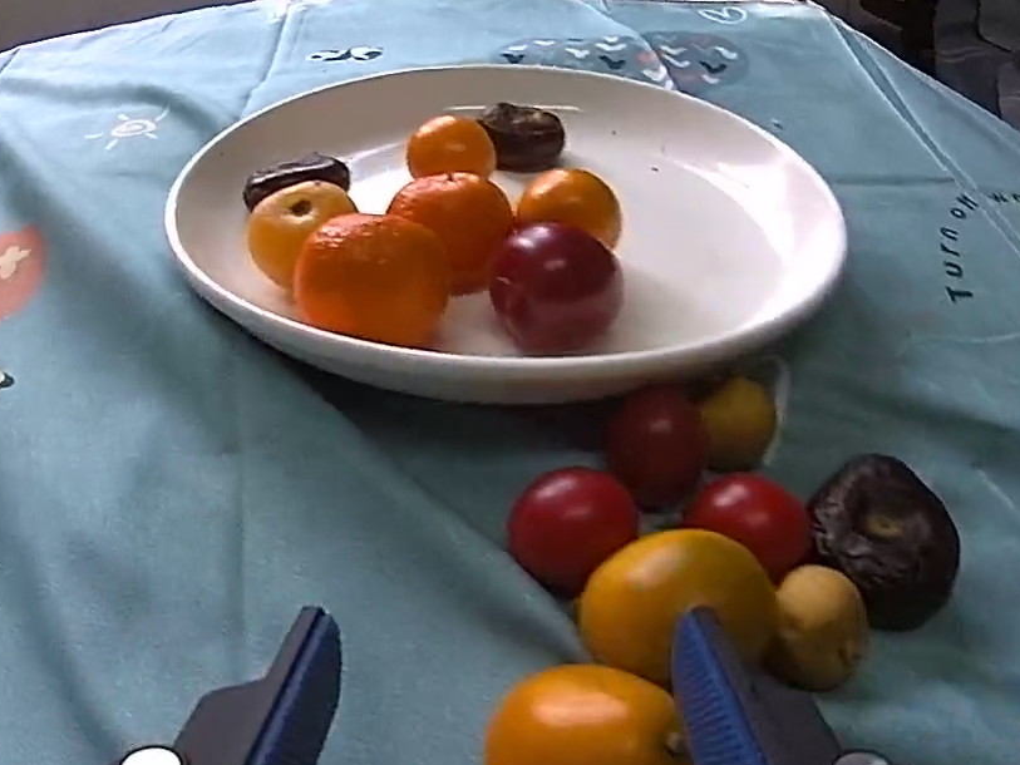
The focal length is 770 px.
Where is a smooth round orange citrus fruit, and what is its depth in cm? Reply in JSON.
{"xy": [366, 276], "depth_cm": 21.0}
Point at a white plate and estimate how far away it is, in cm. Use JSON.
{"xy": [729, 248], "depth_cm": 29.2}
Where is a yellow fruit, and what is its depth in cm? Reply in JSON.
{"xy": [653, 582], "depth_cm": 15.4}
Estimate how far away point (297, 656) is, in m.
0.102
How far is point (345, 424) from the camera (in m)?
0.209
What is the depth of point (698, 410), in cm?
21.3
